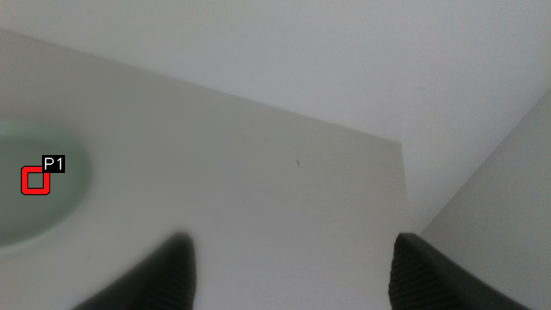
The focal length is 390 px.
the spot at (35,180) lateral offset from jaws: 281 millimeters to the left
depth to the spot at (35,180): 448 millimeters
